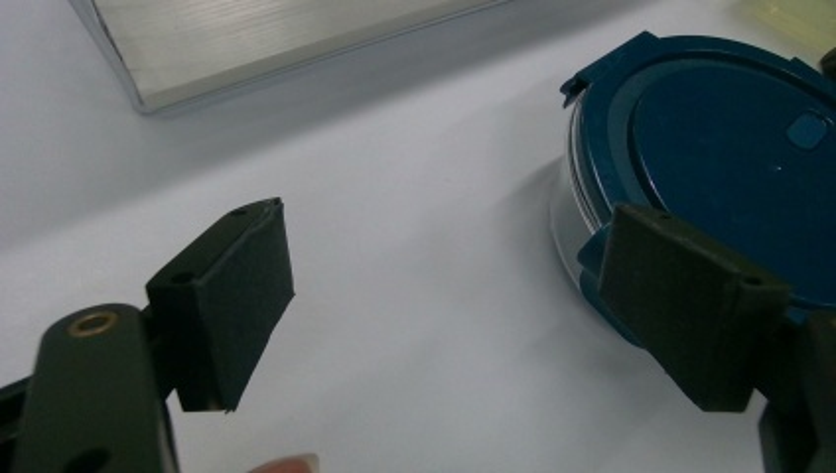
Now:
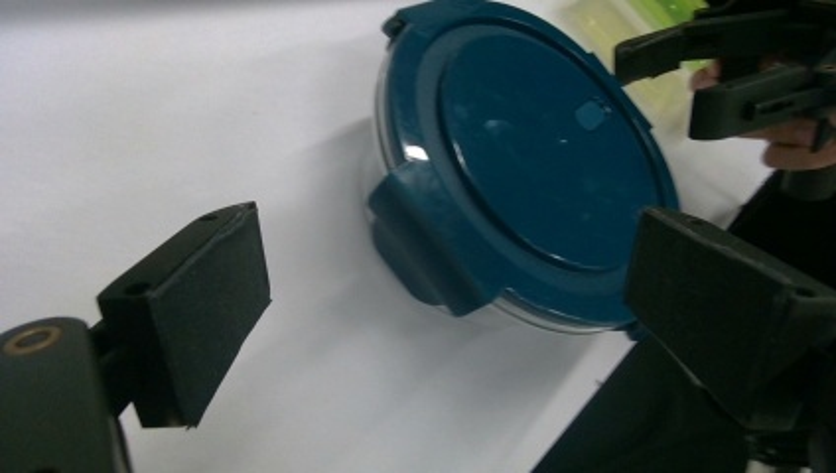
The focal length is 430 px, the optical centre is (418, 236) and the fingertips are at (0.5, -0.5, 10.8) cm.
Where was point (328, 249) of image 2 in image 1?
[527, 296]
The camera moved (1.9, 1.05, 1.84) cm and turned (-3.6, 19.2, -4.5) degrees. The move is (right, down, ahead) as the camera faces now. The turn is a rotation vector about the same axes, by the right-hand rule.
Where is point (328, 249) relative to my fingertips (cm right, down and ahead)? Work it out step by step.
In image 1: (527, 296)
Lens distortion: small
Corrected for the turn = (527, 296) rotated by (3.6, -19.2, 4.5) degrees = (377, 270)
Disparity in x = 377 - 328 = 49 px
Pixels from centre = 377 - 418 = -41 px
Depth = (focal length · move right - pixels from centre · move ahead) / disparity = (430 · 1.9 - (-41) · 1.84) / 49 = (817 - (-75.44)) / 49 = 892.44 / 49 = 18.2 cm
Right of the camera = (x - centre x) · depth / focal length = (328 - 418) · 18.2 / 430 = -3.8 cm
Down from the camera = (y - centre y) · depth / focal length = (249 - 236) · 18.2 / 430 = 0.6 cm
From the fingertips = (right, down, depth) - fingertips = (-3.8, 0.6, 18.2) - (0.5, -0.5, 10.8) = (-4.3, 1.1, 7.4) cm
Is that point where the fingertips would close? no
